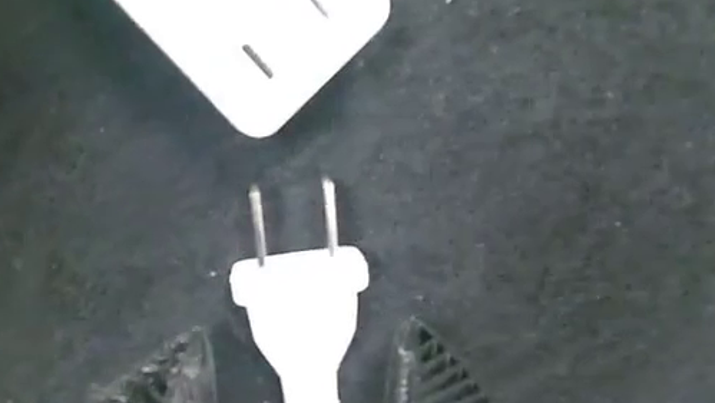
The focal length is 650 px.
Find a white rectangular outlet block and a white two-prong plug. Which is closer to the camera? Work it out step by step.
White rectangular outlet block: pixel (260, 12), depth ~ 9.9 cm
White two-prong plug: pixel (298, 296), depth ~ 12.0 cm
Comparison: 9.9 < 12.0
Closer: white rectangular outlet block
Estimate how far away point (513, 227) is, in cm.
13.1
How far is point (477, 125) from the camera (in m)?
0.125
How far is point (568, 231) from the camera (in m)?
0.132
